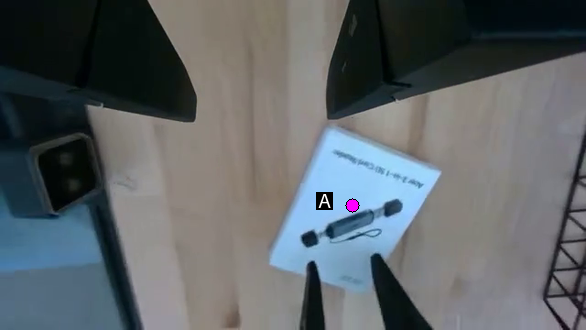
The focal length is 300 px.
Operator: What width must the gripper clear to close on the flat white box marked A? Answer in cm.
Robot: 8.4
